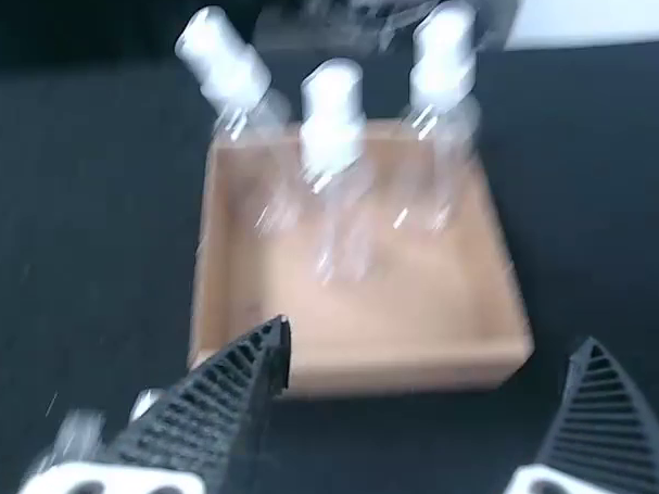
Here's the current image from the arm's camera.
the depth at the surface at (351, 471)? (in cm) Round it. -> Roughly 24 cm.
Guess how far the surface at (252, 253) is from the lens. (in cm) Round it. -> Roughly 29 cm.
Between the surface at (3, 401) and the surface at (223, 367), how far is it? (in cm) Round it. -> Roughly 22 cm.
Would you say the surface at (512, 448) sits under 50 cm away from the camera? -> Yes.
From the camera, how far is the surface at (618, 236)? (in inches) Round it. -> Roughly 11 in.
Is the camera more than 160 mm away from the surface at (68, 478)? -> No.
